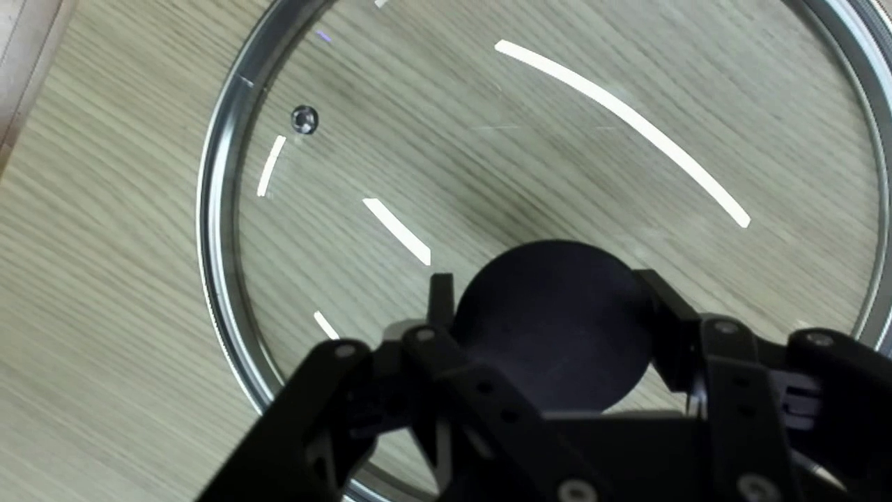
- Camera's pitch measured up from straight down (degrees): 18
